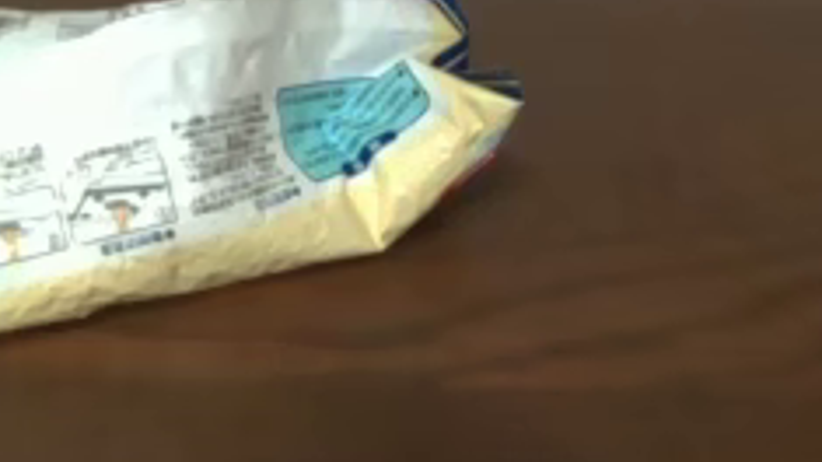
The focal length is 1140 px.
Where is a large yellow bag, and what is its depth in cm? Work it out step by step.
Pixel: (197, 141)
Endpoints: (136, 10), (207, 284)
Span in the image = sqrt((207 - 136)**2 + (284 - 10)**2) = 283 px
Actual span ~ 8.3 cm
Distance from the camera = focal length * actual span / span in the image = 1140 * 8.3 / 283 = 33.4 cm
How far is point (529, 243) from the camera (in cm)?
36.4
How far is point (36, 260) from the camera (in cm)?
31.3
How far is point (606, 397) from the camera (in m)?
0.308
